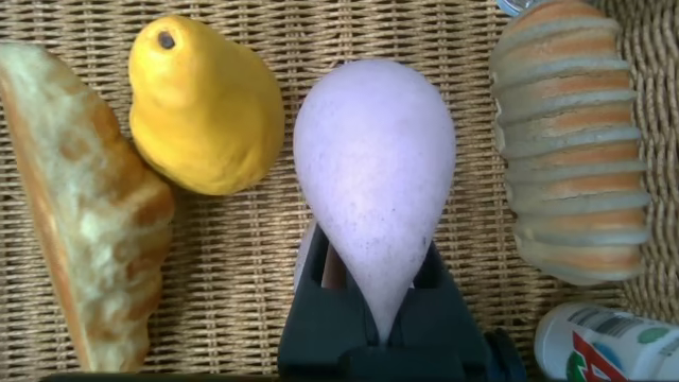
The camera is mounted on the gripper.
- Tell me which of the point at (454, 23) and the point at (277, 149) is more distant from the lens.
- the point at (454, 23)
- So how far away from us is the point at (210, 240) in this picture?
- 0.197 m
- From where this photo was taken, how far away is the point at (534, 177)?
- 0.168 m
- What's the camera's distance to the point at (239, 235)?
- 0.198 m
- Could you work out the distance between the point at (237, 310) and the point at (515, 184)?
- 0.167 m
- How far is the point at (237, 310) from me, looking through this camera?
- 0.197 m
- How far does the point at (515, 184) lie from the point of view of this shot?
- 0.179 m
